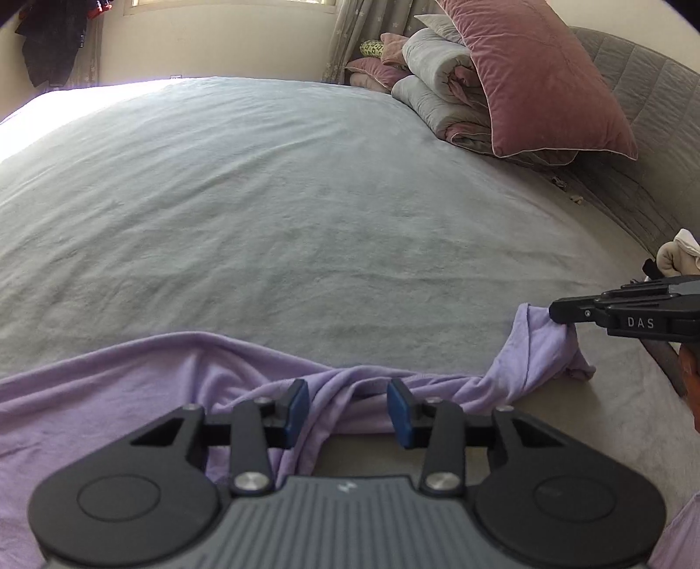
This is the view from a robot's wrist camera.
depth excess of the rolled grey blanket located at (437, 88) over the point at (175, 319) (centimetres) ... 50
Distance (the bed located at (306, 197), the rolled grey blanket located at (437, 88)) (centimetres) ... 65
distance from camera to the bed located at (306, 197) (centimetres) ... 36
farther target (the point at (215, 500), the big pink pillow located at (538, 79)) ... big pink pillow located at (538, 79)
